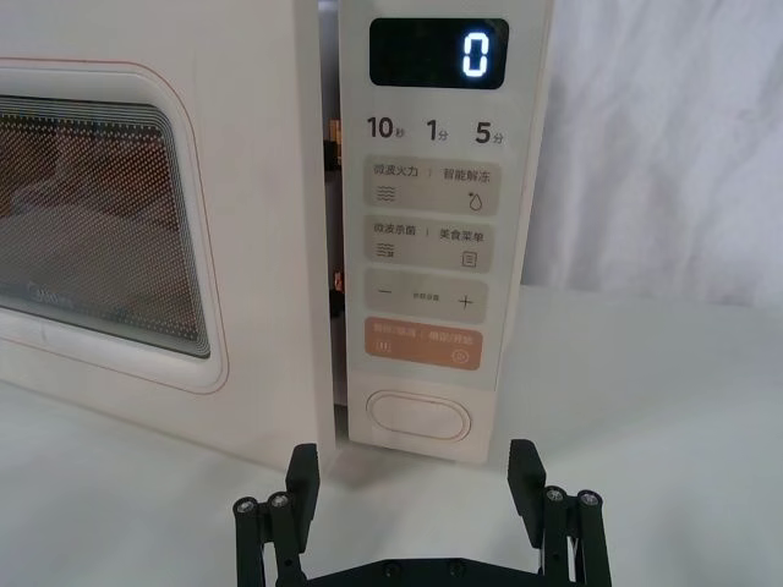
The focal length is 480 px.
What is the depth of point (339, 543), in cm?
24.0
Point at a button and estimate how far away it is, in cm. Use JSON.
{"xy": [421, 415], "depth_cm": 26.1}
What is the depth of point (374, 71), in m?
0.191
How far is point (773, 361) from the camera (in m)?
0.394
